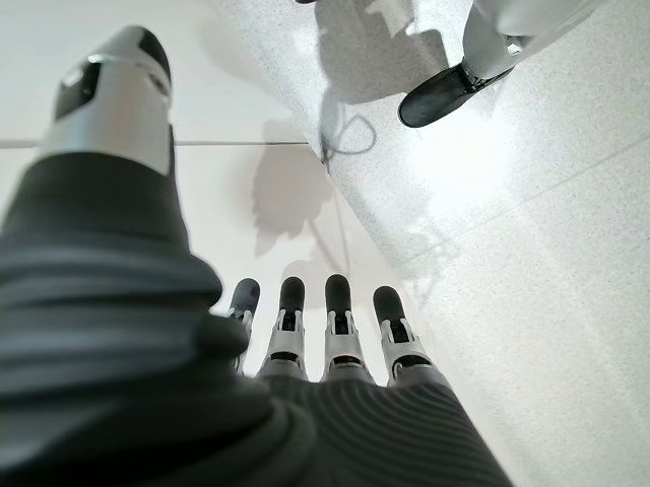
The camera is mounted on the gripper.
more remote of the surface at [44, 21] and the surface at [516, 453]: surface at [516, 453]
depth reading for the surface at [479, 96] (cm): 53
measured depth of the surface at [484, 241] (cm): 59
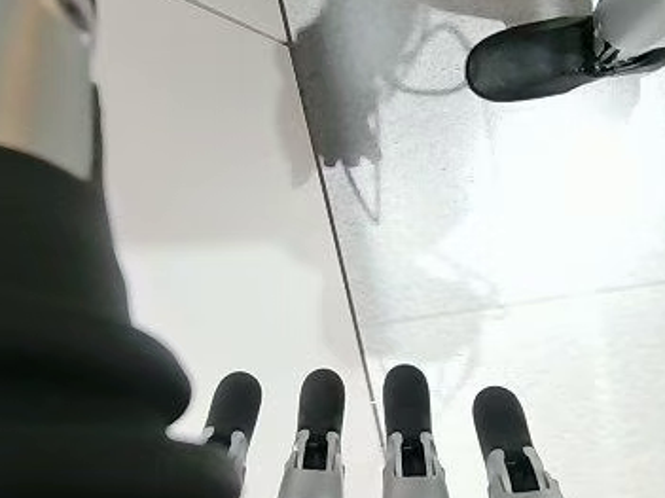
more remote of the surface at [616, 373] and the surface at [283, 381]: surface at [616, 373]
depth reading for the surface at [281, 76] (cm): 49
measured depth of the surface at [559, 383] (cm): 62
